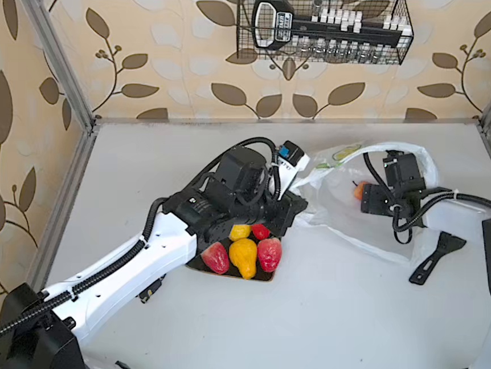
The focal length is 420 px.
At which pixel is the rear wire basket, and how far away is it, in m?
(276, 21), 0.850 m
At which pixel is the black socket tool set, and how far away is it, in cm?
(344, 33), 83.8 cm
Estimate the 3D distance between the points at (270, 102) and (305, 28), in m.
0.369
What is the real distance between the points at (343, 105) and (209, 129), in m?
0.396
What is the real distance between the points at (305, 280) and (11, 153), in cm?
69.9
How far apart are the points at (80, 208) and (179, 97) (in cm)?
40.3
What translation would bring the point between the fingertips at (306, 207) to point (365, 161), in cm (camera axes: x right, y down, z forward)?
12.2, -8.5, 5.5
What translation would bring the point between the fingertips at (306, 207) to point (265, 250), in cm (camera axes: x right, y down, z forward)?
-7.3, 10.9, 14.5
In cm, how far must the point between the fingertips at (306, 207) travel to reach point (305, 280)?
22.3
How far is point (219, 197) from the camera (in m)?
0.601
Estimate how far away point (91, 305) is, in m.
0.442
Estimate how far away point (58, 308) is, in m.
0.432
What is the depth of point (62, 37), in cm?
106.2
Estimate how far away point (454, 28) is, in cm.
103.5
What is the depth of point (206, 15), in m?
1.006
